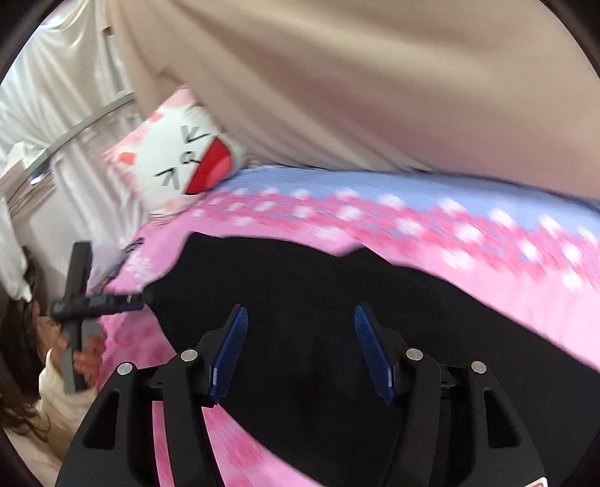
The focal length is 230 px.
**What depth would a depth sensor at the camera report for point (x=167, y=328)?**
About 311 mm

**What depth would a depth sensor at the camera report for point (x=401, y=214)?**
About 361 mm

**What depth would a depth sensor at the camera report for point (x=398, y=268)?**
About 263 mm

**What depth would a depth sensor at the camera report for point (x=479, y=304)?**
About 195 mm

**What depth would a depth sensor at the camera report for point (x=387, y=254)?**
About 308 mm

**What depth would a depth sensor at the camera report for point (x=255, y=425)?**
About 181 mm

